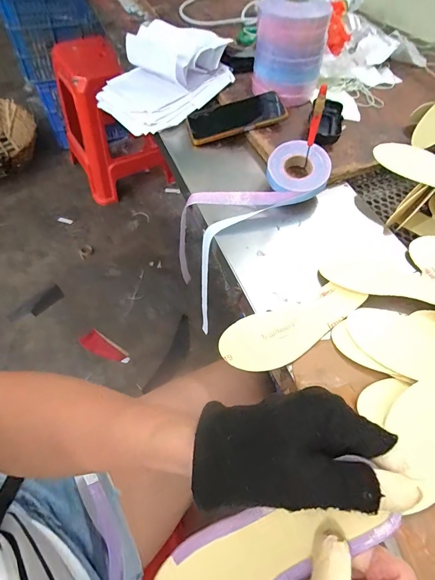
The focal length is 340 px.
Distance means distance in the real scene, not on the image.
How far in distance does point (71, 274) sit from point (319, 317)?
1119 mm

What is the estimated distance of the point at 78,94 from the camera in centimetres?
121.8

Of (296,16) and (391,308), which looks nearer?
(391,308)

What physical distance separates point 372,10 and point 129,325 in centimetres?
113.7

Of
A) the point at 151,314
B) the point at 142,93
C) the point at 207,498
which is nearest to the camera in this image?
the point at 207,498

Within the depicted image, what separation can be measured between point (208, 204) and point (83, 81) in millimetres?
1009

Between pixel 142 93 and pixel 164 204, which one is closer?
pixel 142 93

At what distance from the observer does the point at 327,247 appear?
0.46m

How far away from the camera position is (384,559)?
0.582 feet

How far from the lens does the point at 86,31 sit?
1.30m

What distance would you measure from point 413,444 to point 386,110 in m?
0.58

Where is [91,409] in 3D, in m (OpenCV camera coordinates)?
(-0.091, 0.086, 0.244)

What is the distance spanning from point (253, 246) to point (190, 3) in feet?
2.65

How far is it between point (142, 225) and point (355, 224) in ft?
3.48

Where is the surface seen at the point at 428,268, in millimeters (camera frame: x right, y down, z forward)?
(263, -26, 422)

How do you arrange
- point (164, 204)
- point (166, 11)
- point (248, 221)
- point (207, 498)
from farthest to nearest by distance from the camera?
point (164, 204) > point (166, 11) > point (248, 221) > point (207, 498)

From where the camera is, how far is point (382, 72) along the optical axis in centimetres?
68.9

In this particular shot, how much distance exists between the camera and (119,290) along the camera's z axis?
48.64 inches

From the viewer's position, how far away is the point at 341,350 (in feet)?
1.21

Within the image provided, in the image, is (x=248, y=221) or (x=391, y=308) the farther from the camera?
(x=248, y=221)

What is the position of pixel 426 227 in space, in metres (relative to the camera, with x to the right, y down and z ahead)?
(0.315, -0.094, 0.509)

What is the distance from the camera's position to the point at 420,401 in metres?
0.33

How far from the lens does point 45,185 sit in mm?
1483
